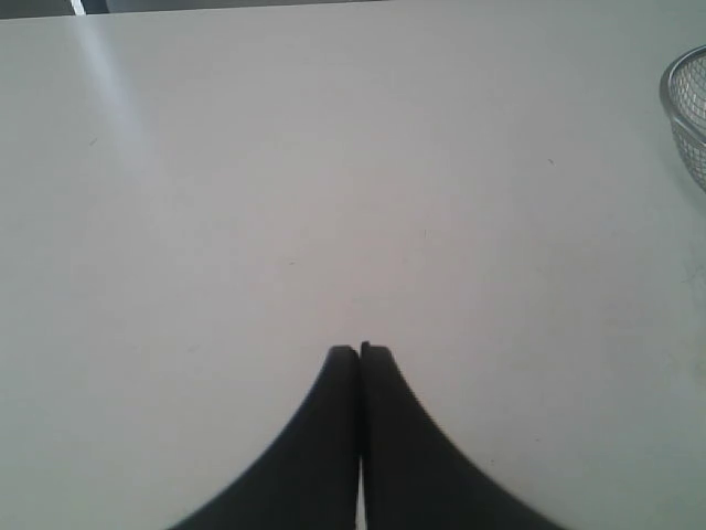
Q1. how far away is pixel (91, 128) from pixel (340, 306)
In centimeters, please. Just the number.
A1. 29.2

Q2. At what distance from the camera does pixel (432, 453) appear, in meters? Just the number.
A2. 0.076

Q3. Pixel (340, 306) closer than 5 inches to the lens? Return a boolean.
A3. false

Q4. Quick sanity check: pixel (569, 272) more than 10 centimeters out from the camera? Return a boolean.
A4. true

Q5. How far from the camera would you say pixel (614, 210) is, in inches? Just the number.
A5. 13.8

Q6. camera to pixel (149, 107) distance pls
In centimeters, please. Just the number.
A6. 47.8

